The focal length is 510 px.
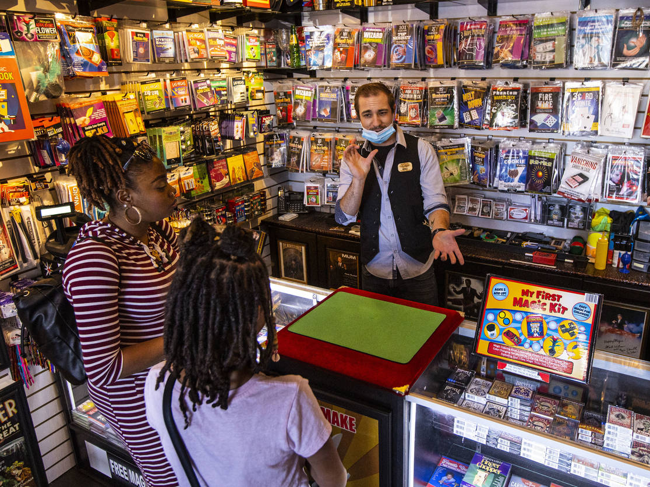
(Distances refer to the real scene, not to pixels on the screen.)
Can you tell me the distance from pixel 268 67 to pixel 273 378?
3853 mm

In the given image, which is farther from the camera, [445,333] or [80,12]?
[80,12]

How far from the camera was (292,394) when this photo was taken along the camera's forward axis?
106 cm

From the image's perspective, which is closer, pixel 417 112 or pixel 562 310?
pixel 562 310

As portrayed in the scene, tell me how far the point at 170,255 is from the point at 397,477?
109 cm

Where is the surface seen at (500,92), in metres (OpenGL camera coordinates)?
(1.23, 1.06, -3.58)

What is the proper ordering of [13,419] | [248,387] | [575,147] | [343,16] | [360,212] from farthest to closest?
[343,16] → [575,147] → [360,212] → [13,419] → [248,387]

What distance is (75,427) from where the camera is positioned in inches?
120

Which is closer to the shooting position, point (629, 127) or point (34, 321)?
point (34, 321)

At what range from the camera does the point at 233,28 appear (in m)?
4.17

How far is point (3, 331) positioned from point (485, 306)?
7.44 feet

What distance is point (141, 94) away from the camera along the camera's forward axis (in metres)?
3.29

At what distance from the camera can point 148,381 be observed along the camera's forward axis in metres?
1.19

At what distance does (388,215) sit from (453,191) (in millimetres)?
1500

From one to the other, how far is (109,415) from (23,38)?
2012 millimetres

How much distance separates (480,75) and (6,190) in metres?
3.24

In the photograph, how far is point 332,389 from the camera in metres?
1.69

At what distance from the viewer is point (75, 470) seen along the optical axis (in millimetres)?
3149

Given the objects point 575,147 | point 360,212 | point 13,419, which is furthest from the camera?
point 575,147

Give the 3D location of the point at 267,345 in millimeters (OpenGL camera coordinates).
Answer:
(-138, -242, -1211)

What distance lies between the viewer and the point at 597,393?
162cm

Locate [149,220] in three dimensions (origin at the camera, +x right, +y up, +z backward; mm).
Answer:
(-619, 80, -1788)

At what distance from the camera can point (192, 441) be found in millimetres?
1095
